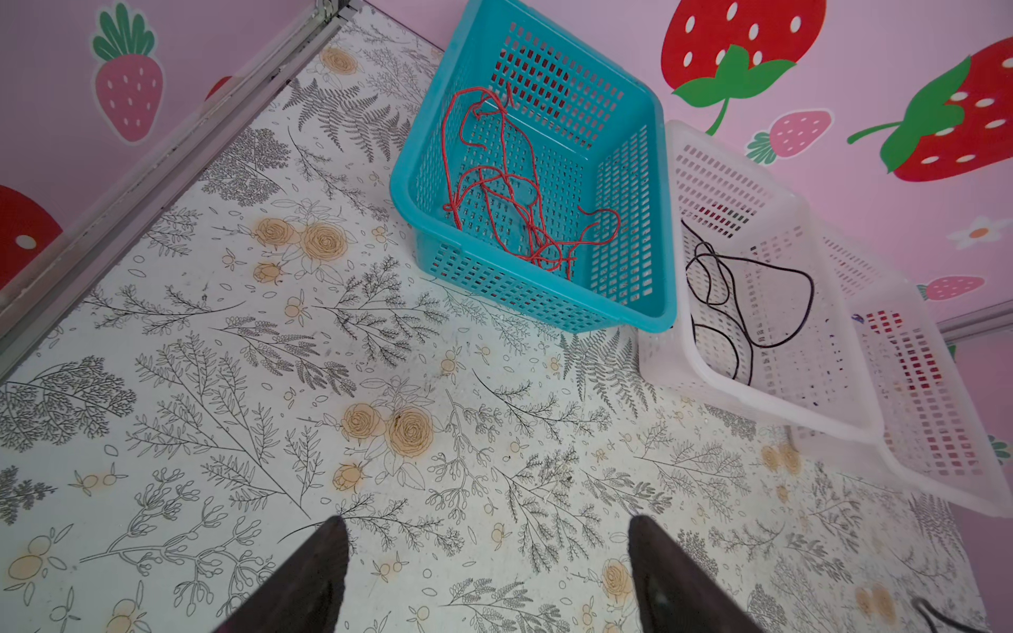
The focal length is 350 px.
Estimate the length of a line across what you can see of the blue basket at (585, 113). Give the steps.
True size ≈ 26.1 cm
Edge pixels: (419, 114), (670, 224)
Apparent size = √((670 − 419)² + (224 − 114)²) = 274 px
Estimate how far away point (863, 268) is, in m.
0.57
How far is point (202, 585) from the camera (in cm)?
21.9
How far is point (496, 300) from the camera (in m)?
0.37
